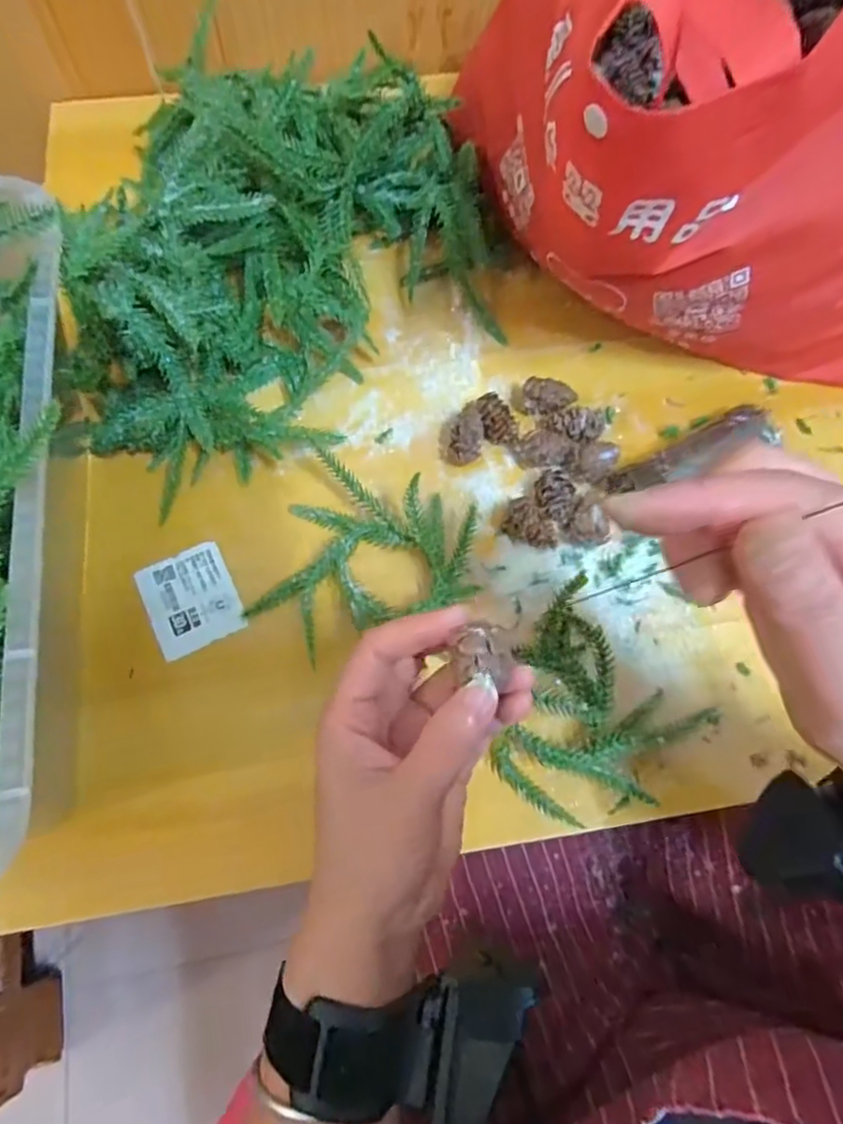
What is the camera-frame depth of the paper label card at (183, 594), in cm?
36.0
